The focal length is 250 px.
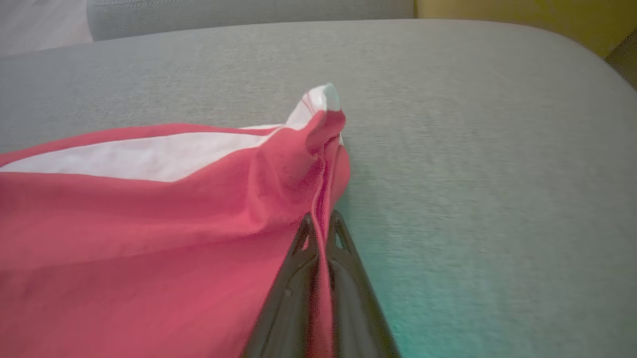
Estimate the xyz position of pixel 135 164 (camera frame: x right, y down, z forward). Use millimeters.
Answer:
(-96, -18, 126)

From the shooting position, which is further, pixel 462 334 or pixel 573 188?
pixel 573 188

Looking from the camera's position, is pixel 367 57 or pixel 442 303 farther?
pixel 367 57

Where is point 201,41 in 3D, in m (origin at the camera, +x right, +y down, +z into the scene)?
(-0.113, -0.152, 0.232)

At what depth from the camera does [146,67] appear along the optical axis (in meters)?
0.209

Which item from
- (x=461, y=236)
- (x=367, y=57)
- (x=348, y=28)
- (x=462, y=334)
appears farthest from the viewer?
(x=348, y=28)

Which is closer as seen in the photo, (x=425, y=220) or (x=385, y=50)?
(x=425, y=220)

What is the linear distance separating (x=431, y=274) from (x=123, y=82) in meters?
0.270

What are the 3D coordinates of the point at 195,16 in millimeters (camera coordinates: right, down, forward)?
(-190, -282, 368)

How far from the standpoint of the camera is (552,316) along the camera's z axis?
114 millimetres

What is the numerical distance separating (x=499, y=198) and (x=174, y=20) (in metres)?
0.491

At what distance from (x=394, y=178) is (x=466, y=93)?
101 millimetres

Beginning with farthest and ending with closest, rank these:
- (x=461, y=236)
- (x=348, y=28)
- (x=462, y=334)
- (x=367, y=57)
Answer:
(x=348, y=28)
(x=367, y=57)
(x=461, y=236)
(x=462, y=334)

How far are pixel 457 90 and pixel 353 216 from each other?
136 mm

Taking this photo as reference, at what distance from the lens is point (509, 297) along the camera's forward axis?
118 millimetres

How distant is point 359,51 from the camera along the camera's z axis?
211 millimetres

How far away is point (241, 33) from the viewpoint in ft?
0.775

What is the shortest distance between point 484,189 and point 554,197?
43mm

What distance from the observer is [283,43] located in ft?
0.727

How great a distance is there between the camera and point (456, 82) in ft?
0.619

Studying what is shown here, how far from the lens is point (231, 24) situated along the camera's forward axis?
1.232 feet

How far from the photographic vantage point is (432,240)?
5.12 inches

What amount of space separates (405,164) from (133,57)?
0.852 feet
